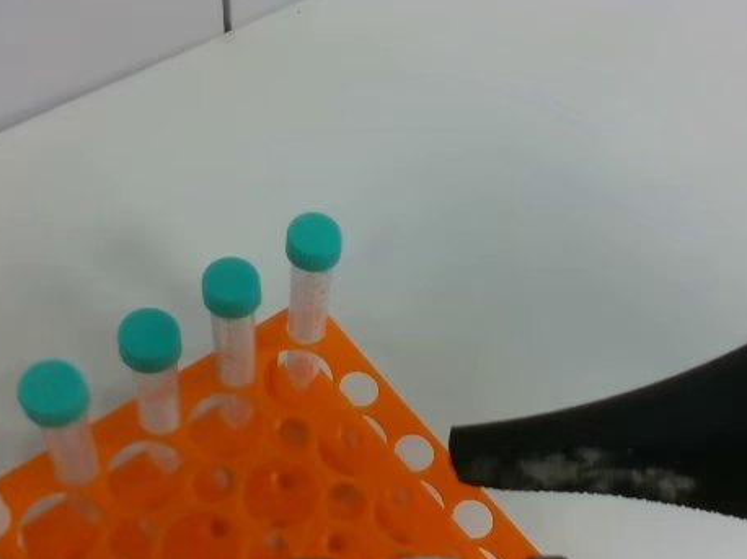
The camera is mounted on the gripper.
Query: How wide is the green cap at (315, 237), for grasping purposes?
Result: 2.0cm.
Query: What's the camera's distance to the green cap at (315, 237)?
Result: 36.4cm.
